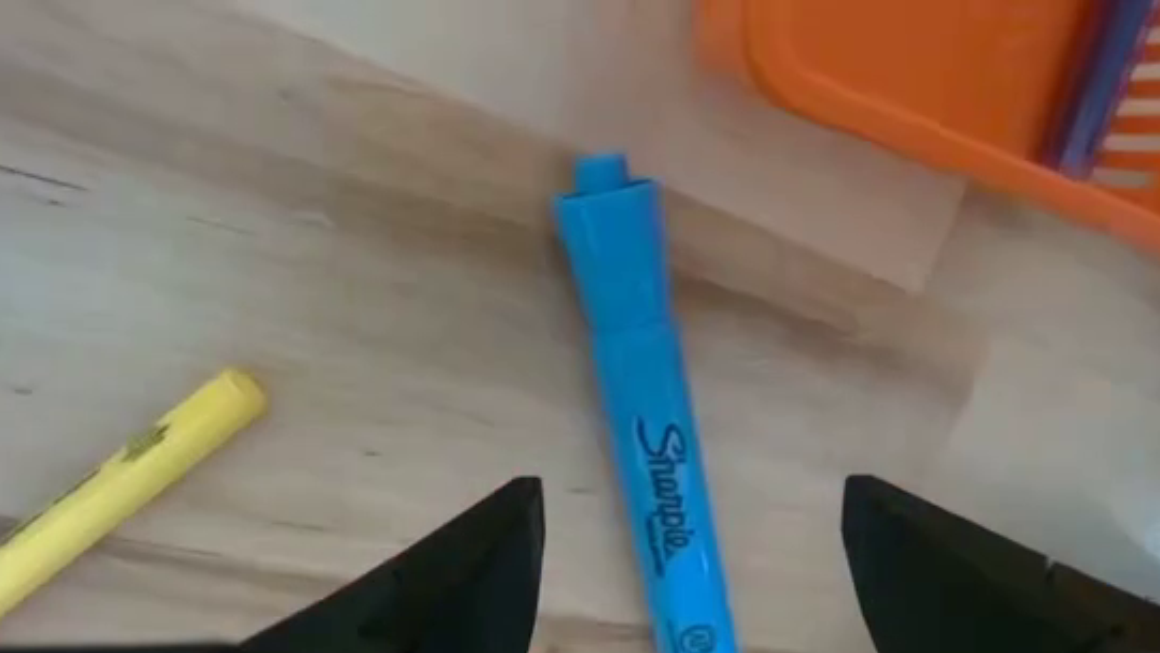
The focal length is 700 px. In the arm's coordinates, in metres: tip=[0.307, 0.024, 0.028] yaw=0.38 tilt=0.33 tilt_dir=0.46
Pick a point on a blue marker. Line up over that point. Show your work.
Blue marker: pixel (655, 551)
Spot straight below the gripper: (655, 461)
Offset right in the image ~ 0.001 m
Offset up in the image ~ -0.020 m
Image right, in the arm's axes = (cos(yaw), sin(yaw)) = (cos(0.38), sin(0.38)) = (0.929, 0.371)
Image up, in the arm's axes = (-sin(yaw), cos(yaw)) = (-0.371, 0.929)
Move = offset right * image right + offset up * image up = 0.001 * (0.929, 0.371) + (-0.020) * (-0.371, 0.929) = (0.008, -0.018) m
New position = tip + move = (0.307, 0.024) + (0.008, -0.018) = (0.315, 0.006) m
Distance to move = sqrt(0.008**2 + (-0.018)**2) = 0.01970 m
Lined up to begin with (within 0.02 m)? 0.01970 < 0.02, so yes
